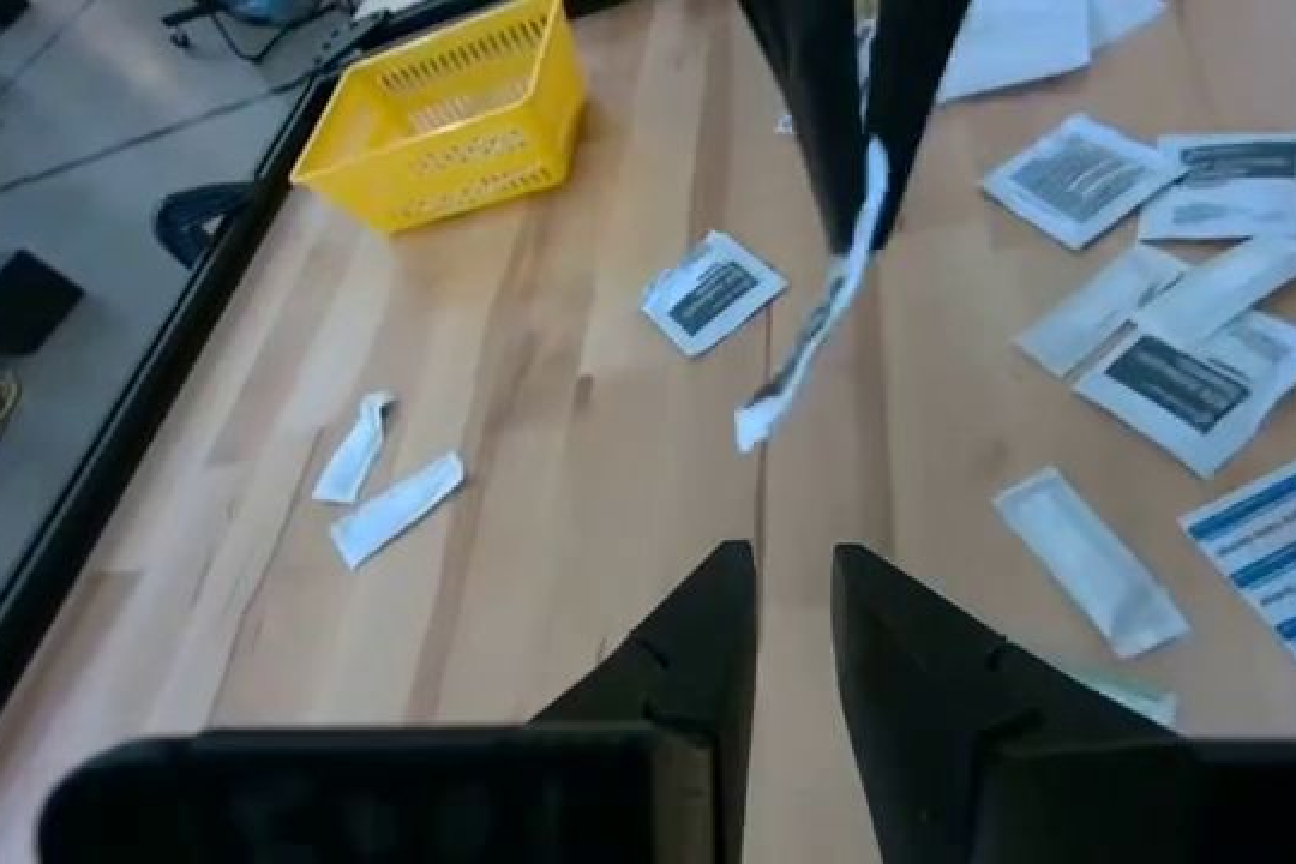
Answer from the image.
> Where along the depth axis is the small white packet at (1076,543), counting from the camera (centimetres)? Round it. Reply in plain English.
From the lens, the small white packet at (1076,543) is about 23 centimetres away.
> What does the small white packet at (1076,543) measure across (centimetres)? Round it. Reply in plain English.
Edge to edge, the small white packet at (1076,543) spans 2 centimetres.
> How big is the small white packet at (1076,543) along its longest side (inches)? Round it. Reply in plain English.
The true length of the small white packet at (1076,543), not its pixel size, is 2 inches.
